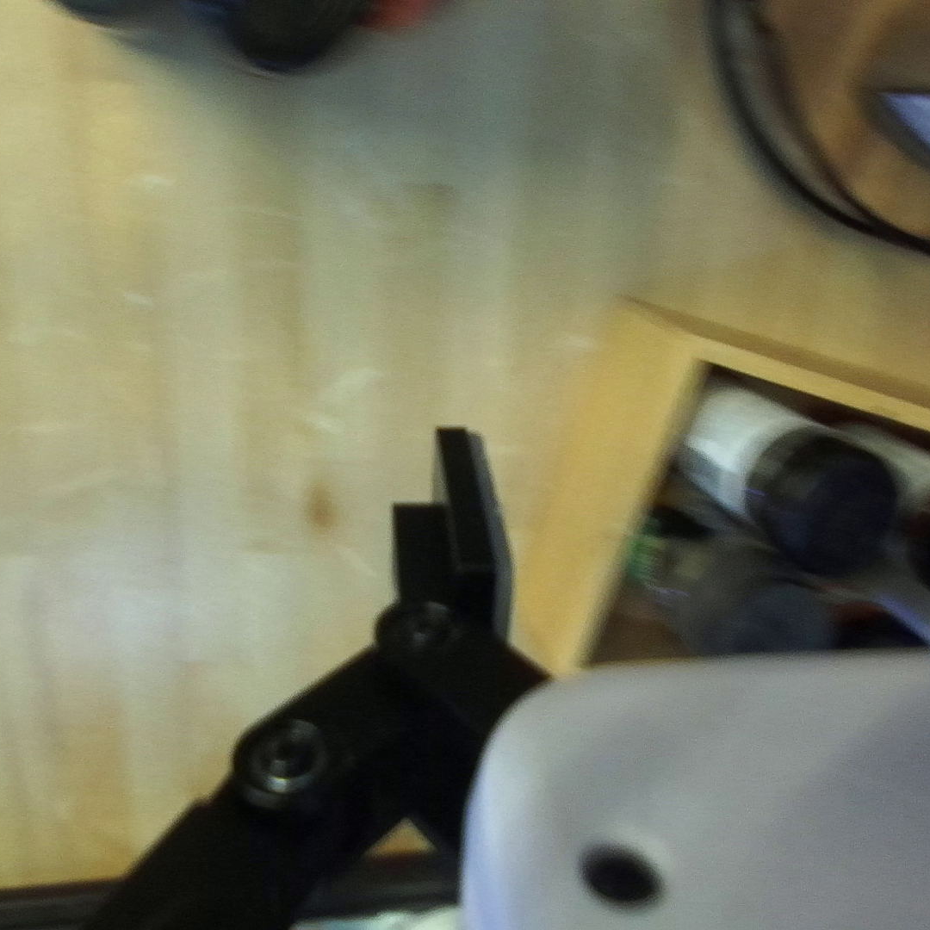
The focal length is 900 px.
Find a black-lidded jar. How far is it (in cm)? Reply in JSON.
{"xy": [785, 473], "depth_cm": 29.4}
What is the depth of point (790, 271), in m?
0.38
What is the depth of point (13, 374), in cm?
35.1
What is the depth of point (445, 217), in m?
0.35
